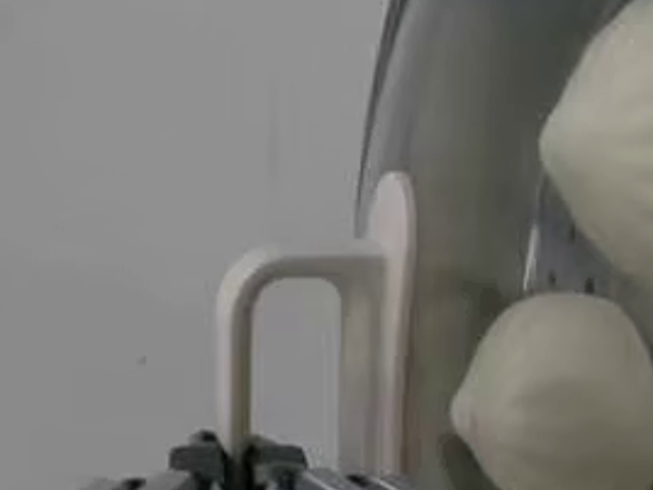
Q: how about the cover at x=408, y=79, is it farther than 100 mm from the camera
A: yes
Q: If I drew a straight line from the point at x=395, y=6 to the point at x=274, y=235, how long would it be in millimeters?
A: roughly 265 mm
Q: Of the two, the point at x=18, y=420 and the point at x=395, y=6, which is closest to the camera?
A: the point at x=395, y=6
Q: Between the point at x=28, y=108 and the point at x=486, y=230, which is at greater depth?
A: the point at x=28, y=108
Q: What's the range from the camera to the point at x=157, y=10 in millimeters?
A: roughly 491 mm
